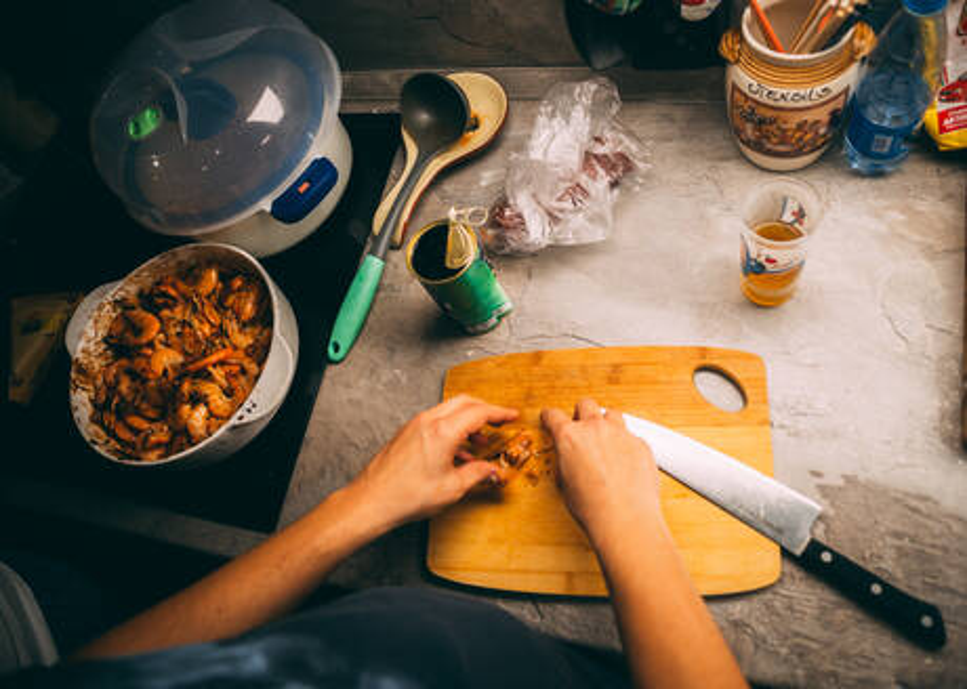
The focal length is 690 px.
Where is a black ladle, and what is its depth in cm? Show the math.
Location: (429, 139)
Edges: (335, 360), (446, 78)
Apparent span = sqrt((446 - 335)^2 + (360 - 78)^2) = 303 px
Actual span ≈ 32.3 cm
Distance = focal length * actual span / apparent span = 690 * 32.3 / 303 = 73.6 cm
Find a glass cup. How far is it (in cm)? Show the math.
Location: (776, 238)
Edges: (762, 305), (789, 177)
Apparent span = sqrt((789 - 762)^2 + (305 - 177)^2) = 131 px
Actual span ≈ 11.6 cm
Distance = focal length * actual span / apparent span = 690 * 11.6 / 131 = 61.1 cm
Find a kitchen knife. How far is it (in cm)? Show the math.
Location: (785, 528)
Edges: (625, 414), (944, 641)
Apparent span = sqrt((944 - 625)^2 + (641 - 414)^2) = 392 px
Actual span ≈ 30.8 cm
Distance = focal length * actual span / apparent span = 690 * 30.8 / 392 = 54.2 cm
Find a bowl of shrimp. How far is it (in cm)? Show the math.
Location: (181, 358)
Edges: (80, 433), (276, 286)
Apparent span = sqrt((276 - 80)^2 + (433 - 286)^2) = 245 px
Actual span ≈ 22.7 cm
Distance = focal length * actual span / apparent span = 690 * 22.7 / 245 = 63.9 cm
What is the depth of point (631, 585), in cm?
49.6
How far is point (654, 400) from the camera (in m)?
0.609
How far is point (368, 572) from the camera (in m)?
0.610
